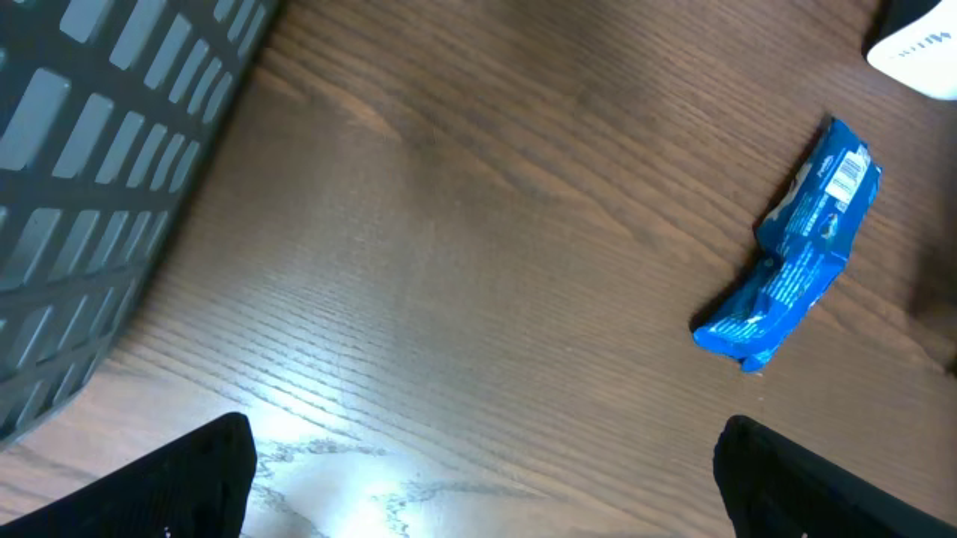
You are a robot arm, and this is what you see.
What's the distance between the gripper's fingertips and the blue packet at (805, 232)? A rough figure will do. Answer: ~12 in
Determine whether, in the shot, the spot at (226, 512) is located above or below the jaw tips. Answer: below
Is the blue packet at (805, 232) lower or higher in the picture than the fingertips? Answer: higher
